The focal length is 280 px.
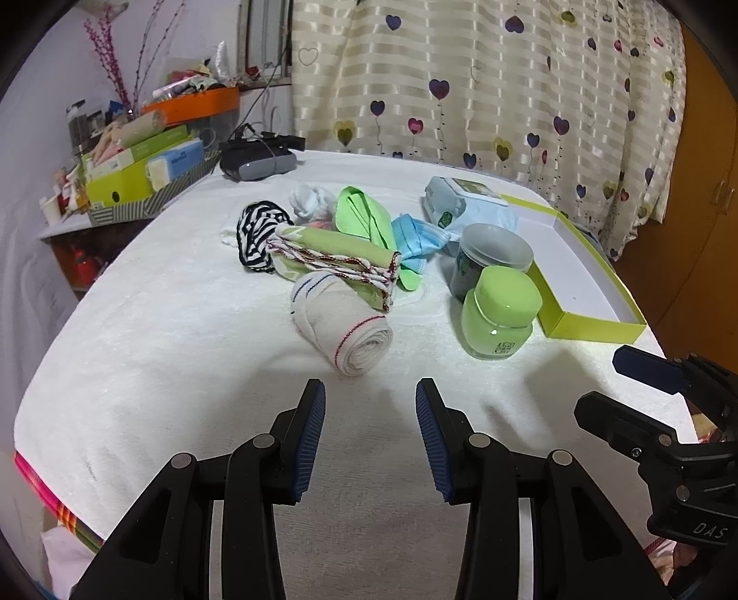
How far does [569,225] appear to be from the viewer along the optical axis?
0.375 metres

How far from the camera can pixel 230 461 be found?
0.220 ft

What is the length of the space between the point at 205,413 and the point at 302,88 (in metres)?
0.718

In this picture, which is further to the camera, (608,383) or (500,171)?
(500,171)

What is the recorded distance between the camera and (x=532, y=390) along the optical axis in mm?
192

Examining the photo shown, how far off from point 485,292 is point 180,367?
0.232 meters

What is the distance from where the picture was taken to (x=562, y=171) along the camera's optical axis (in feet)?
2.380

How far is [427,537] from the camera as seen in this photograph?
0.391 ft

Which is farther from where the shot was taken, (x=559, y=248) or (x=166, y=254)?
(x=559, y=248)

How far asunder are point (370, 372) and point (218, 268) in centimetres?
19.4

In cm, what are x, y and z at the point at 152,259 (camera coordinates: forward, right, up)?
(27.4, -26.9, 6.6)

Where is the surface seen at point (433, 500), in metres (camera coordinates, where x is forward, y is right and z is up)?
(0.136, 0.037, -0.108)

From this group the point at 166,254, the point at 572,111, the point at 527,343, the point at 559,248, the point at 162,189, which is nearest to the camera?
the point at 527,343

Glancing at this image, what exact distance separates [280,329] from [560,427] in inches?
9.18

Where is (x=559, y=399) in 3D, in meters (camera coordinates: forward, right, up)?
(0.185, 0.154, -0.069)

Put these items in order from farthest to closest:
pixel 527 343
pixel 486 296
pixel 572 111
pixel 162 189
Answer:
pixel 572 111
pixel 162 189
pixel 527 343
pixel 486 296

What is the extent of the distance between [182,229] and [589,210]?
3.910 feet

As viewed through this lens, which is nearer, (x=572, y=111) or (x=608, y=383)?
(x=608, y=383)

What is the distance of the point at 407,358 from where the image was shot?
0.209 m

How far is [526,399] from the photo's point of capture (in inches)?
7.31

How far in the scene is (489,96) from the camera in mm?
570

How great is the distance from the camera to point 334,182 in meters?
0.446

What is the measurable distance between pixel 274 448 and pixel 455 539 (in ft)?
0.406
